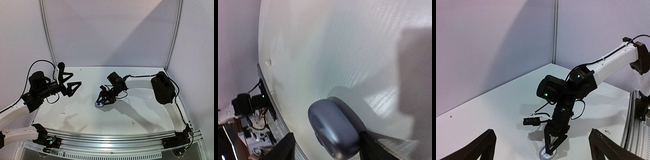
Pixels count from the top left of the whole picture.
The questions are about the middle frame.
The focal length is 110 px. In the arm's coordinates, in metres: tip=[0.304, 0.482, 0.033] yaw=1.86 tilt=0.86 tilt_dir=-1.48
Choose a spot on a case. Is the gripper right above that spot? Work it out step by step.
Case: at (333, 128)
Spot straight below the gripper: (326, 138)
Offset right in the picture ≈ 0.009 m
Offset up in the picture ≈ 0.018 m
Picture right, in the arm's axes = (cos(yaw), sin(yaw)) = (cos(1.86), sin(1.86)) = (-0.285, 0.958)
Picture up, in the arm's axes = (-sin(yaw), cos(yaw)) = (-0.958, -0.285)
Move = offset right · picture right + offset up · picture up = 0.009 · (-0.285, 0.958) + 0.018 · (-0.958, -0.285) = (-0.020, 0.003) m
Goal = tip + move = (0.304, 0.482) + (-0.020, 0.003) = (0.284, 0.485) m
Length of the move = √((-0.020)² + 0.003²) = 0.02022 m
Lined up (within 0.02 m)? 0.02022 ≥ 0.02, so no
